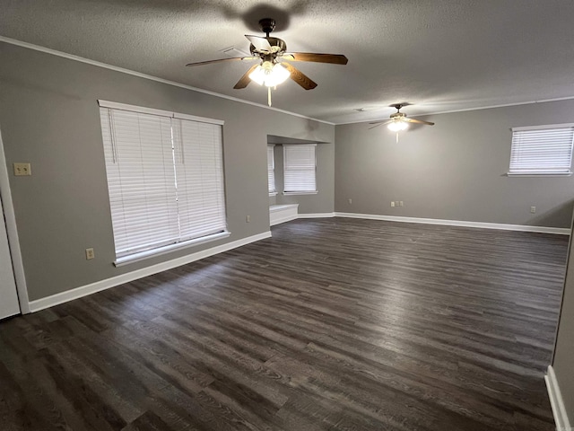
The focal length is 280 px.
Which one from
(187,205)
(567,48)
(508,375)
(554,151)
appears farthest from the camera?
(554,151)

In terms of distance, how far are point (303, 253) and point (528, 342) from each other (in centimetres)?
290

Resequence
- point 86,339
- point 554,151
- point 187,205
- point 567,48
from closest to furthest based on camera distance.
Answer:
point 86,339 → point 567,48 → point 187,205 → point 554,151

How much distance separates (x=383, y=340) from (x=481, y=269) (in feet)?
7.67

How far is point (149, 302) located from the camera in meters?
2.94

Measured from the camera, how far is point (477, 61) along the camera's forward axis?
3119 millimetres

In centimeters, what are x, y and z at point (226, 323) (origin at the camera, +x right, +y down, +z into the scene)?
(-54, 96, 249)

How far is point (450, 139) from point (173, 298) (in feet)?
20.8

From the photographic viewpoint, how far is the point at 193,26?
2.35m

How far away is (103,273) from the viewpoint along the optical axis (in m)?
3.29

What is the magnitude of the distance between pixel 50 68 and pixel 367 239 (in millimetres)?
5073

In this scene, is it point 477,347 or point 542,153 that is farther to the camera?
point 542,153

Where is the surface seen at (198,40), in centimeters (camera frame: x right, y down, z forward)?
(-82, -162, 261)

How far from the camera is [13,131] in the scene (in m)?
2.57

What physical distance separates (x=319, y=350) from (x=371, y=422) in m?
0.65

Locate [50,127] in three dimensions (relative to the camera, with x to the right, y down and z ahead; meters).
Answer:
(-2.36, -0.88, 2.79)

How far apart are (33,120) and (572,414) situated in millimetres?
4398

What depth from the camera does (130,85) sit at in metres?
3.37

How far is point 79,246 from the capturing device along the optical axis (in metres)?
3.06

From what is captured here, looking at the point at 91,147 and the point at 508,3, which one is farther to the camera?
the point at 91,147

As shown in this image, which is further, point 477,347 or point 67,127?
point 67,127

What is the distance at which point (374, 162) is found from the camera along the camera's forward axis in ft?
23.7

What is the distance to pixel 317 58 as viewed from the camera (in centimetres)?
228
